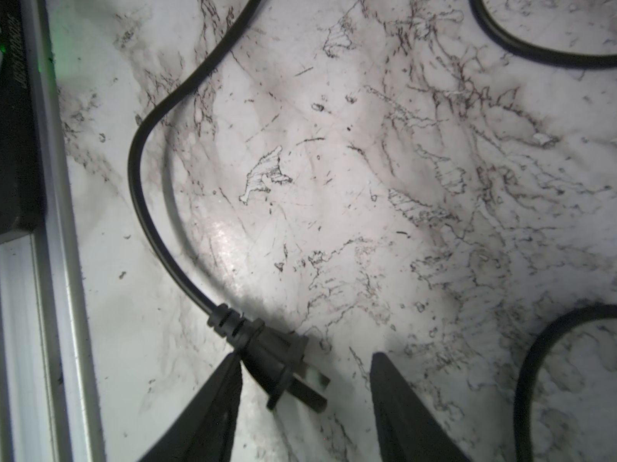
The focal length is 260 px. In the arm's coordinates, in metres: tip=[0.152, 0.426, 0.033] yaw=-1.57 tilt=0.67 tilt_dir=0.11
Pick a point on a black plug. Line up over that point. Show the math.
Black plug: pixel (272, 350)
Going straight down, the gripper lands at: (312, 356)
Gap right in the image: about -0.014 m
Gap up in the image: about 0.007 m
Image right, in the arm's axes = (cos(yaw), sin(yaw)) = (cos(-1.57), sin(-1.57)) = (0.001, -1.000)
Image up, in the arm's axes = (-sin(yaw), cos(yaw)) = (1.000, 0.001)
Move = gap right * image right + gap up * image up = -0.014 * (0.001, -1.000) + 0.007 * (1.000, 0.001) = (0.007, 0.014) m
Goal = tip + move = (0.152, 0.426) + (0.007, 0.014) = (0.159, 0.440) m
Length of the move = sqrt(0.007^2 + 0.014^2) = 0.016 m
Lined up before moving (within 0.02 m)? 0.016 < 0.02, so yes
